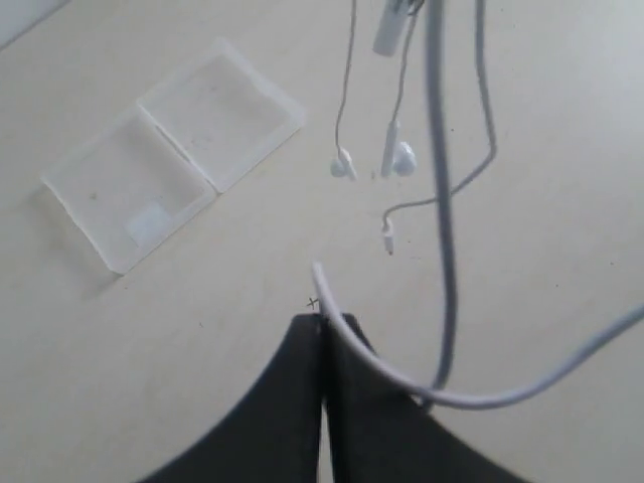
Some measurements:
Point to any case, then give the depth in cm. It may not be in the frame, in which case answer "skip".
(172, 151), 40 cm
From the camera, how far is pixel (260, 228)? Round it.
37 cm
